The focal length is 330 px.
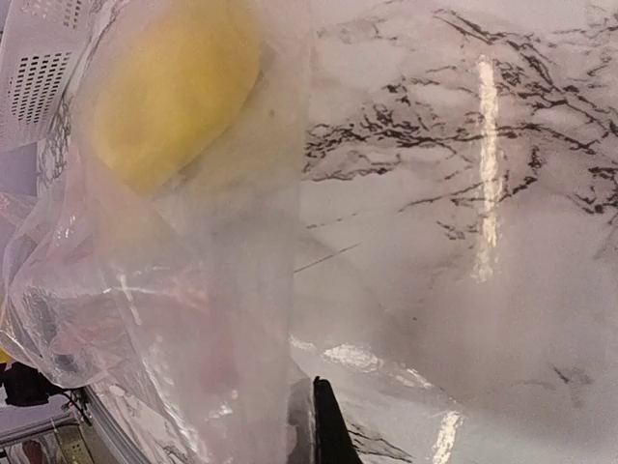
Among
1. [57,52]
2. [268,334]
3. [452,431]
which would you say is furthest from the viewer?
[57,52]

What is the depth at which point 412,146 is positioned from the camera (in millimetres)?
94

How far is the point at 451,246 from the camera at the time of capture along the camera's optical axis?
0.090 meters

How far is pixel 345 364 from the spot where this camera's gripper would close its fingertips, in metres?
0.028

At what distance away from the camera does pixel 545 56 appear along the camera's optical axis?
6.6 centimetres

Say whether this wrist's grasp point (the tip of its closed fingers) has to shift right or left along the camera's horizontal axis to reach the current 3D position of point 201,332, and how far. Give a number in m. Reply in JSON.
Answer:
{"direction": "left", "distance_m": 0.059}

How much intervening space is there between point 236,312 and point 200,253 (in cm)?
3.8

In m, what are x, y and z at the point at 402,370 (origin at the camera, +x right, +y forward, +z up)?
(0.034, 0.103, -0.048)

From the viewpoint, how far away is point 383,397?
0.108m

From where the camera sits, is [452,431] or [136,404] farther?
[136,404]

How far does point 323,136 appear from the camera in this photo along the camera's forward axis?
0.114 meters

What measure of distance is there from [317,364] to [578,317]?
96 mm

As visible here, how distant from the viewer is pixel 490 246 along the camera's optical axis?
0.083m

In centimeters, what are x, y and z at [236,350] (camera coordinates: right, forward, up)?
(-3.4, 16.5, -6.3)

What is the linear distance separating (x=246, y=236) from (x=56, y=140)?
1.482 feet

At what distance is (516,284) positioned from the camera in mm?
79

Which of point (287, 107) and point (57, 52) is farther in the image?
point (57, 52)

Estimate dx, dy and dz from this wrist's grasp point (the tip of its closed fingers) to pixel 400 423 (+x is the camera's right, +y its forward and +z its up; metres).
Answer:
(0.035, 0.010, -0.019)

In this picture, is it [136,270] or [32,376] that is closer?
[136,270]

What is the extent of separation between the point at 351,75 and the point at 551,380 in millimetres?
116

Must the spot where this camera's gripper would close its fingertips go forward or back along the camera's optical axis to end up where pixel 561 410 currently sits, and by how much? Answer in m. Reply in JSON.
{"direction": "back", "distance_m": 0.025}

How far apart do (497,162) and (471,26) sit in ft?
0.137

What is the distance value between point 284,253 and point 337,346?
0.042 m

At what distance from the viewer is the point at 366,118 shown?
10.3cm

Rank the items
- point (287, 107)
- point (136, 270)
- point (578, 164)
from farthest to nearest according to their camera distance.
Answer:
point (136, 270) → point (287, 107) → point (578, 164)

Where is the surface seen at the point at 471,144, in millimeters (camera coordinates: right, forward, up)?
(48, 83, 24)

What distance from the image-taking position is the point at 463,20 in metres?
0.078
